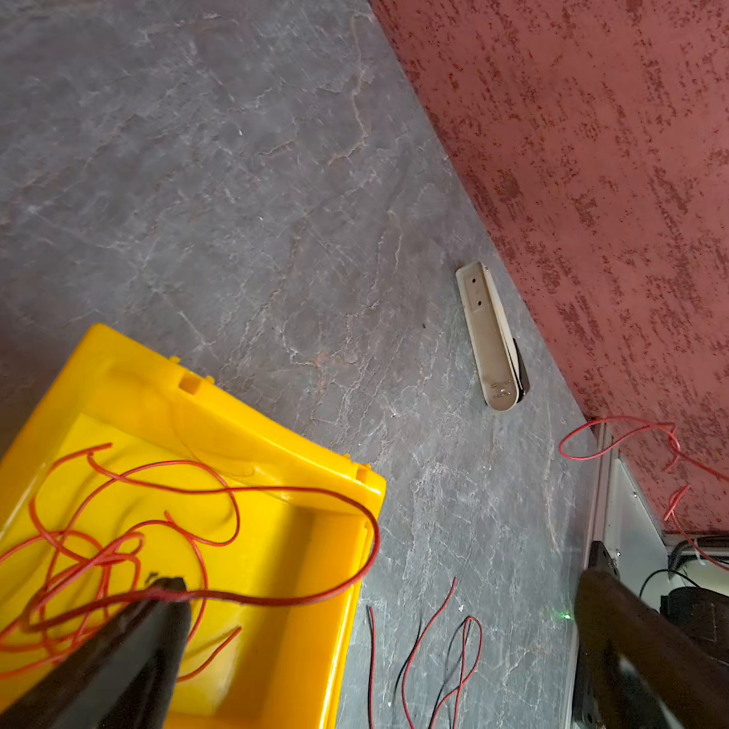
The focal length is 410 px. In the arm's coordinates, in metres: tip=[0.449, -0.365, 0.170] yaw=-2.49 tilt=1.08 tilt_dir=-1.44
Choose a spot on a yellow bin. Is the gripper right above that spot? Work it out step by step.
Yellow bin: pixel (291, 535)
Where the gripper would land: (164, 569)
Offset right in the picture ≈ 0.069 m
Offset up in the picture ≈ 0.016 m
Picture right, in the arm's axes = (cos(yaw), sin(yaw)) = (cos(-2.49), sin(-2.49)) = (-0.795, -0.606)
Picture up, in the arm's axes = (-sin(yaw), cos(yaw)) = (0.606, -0.795)
Move = offset right × picture right + offset up × picture up = 0.069 × (-0.795, -0.606) + 0.016 × (0.606, -0.795) = (-0.045, -0.055) m
Target = tip + move = (0.449, -0.365) + (-0.045, -0.055) = (0.404, -0.420) m
Length of the move = √((-0.045)² + (-0.055)²) = 0.071 m
Lined up (within 0.02 m)? 0.071 ≥ 0.02, so no
